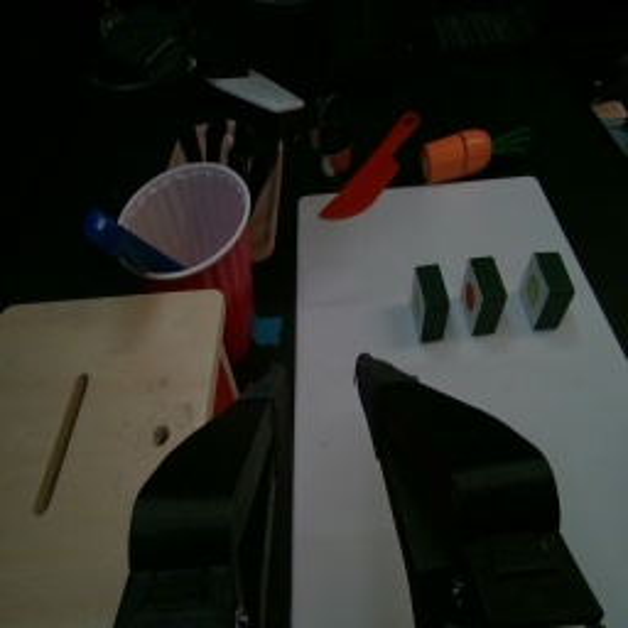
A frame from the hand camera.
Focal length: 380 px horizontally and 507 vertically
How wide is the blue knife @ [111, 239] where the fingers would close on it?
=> Approximately 1.7 cm.
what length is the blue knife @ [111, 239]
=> Approximately 6.0 cm.
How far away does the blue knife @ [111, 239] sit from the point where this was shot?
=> Approximately 19.6 cm.
